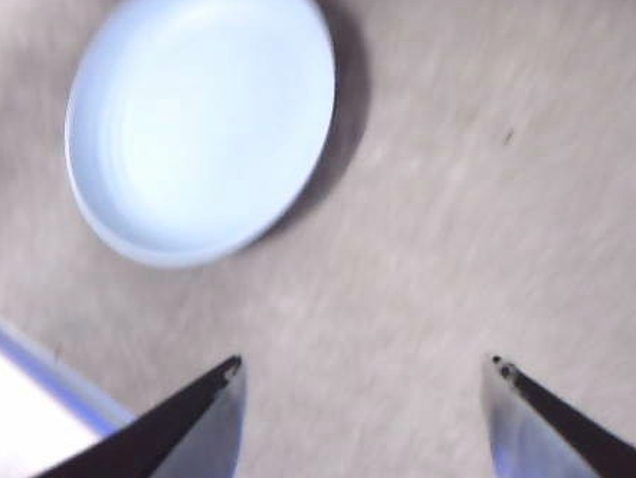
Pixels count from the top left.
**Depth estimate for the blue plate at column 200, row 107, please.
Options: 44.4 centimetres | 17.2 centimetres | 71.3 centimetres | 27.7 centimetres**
44.4 centimetres

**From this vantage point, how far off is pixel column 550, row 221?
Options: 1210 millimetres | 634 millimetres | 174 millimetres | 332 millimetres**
332 millimetres

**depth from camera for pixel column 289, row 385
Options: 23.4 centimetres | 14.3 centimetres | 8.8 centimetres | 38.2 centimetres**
38.2 centimetres

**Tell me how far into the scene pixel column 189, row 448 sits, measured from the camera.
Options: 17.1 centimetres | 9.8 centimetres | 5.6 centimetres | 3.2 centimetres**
9.8 centimetres

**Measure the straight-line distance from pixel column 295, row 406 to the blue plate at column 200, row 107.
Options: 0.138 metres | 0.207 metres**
0.207 metres

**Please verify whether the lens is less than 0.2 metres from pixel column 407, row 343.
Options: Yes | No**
No

